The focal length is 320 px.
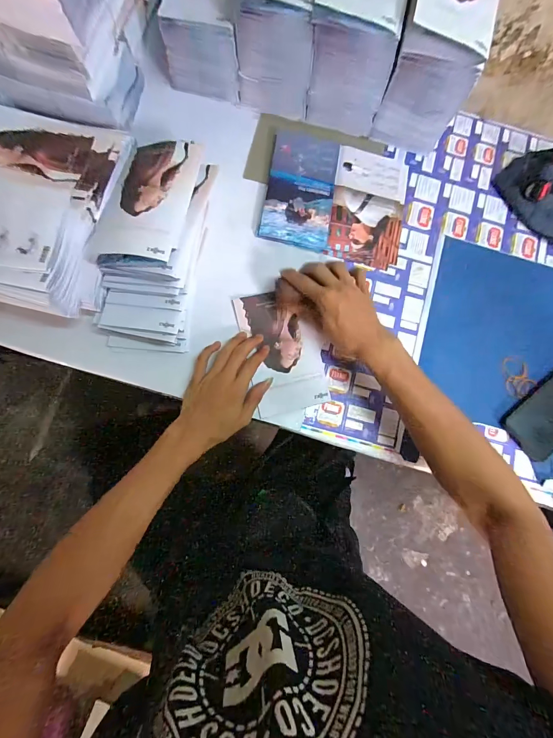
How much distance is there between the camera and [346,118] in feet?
1.649

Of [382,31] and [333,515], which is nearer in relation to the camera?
[382,31]

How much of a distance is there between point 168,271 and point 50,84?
310mm

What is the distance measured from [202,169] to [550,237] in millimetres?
550

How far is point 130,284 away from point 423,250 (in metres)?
0.438

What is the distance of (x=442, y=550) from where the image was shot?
3.939ft

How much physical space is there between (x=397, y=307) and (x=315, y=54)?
35.5cm

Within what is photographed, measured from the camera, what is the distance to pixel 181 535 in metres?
0.486

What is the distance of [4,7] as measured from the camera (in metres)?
0.347

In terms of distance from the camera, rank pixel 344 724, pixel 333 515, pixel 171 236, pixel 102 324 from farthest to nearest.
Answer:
pixel 333 515
pixel 102 324
pixel 171 236
pixel 344 724

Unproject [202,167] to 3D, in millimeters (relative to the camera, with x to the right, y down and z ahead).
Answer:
(-97, -265, 425)

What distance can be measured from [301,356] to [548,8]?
61.2cm

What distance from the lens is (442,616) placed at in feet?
3.641

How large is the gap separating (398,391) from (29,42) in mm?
596

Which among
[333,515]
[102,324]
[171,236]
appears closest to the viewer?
[171,236]

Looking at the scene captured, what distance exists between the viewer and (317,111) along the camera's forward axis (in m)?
0.499

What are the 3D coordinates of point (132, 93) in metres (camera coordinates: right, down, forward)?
(-0.221, -0.423, 0.496)

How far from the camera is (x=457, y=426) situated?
0.353m

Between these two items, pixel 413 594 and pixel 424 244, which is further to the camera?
pixel 413 594

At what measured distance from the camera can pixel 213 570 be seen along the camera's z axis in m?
0.484

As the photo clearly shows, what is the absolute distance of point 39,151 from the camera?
0.390 m

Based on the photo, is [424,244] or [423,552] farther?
[423,552]

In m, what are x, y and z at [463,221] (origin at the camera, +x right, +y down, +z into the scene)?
(0.301, -0.238, 0.520)
